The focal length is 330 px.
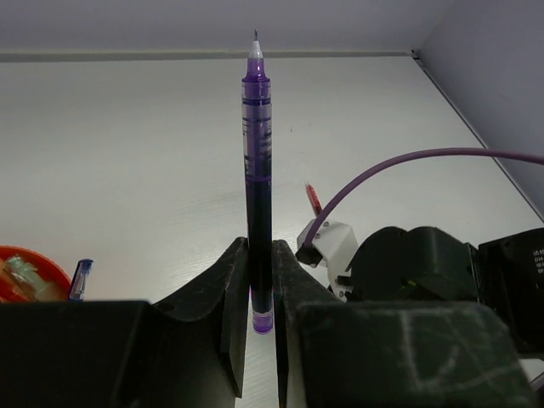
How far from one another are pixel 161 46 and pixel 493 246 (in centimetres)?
63.5

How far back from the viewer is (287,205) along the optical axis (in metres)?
0.51

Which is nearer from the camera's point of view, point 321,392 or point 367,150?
point 321,392

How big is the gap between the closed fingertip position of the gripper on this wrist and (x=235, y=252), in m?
0.03

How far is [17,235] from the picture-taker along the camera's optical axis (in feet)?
1.24

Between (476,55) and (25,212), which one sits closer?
(25,212)

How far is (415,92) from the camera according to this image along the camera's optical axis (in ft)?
2.56

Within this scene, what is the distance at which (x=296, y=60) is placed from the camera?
70.8 centimetres

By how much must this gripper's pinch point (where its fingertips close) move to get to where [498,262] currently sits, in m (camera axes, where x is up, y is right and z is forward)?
(-0.023, 0.171, 0.093)

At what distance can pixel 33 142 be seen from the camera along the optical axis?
441mm

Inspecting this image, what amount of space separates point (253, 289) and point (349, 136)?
543 millimetres

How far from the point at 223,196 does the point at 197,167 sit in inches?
2.47

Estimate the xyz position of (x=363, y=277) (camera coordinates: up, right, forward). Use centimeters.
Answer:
(-5.1, 6.6, 24.5)

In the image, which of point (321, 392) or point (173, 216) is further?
point (173, 216)

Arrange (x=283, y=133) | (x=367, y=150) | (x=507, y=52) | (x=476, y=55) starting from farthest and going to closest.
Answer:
(x=476, y=55) > (x=507, y=52) > (x=367, y=150) > (x=283, y=133)

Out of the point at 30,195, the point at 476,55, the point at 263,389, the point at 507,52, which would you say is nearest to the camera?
the point at 263,389

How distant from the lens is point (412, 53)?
90.7cm

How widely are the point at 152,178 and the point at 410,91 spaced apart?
0.63 meters

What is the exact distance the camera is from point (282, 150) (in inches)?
22.16

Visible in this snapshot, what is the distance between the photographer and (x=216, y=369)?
67mm

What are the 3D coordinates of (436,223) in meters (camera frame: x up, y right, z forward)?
(-0.025, 0.285, 0.582)

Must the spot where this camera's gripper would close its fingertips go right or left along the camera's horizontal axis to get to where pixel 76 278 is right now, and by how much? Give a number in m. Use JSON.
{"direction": "left", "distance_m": 0.177}

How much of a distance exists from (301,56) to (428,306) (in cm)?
79.5

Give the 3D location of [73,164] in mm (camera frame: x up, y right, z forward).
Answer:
(60, -270, 442)

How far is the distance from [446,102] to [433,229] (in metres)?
0.71

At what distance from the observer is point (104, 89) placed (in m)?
0.52

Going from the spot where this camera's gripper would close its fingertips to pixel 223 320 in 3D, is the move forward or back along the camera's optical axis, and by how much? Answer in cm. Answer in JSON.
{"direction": "back", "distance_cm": 7.2}
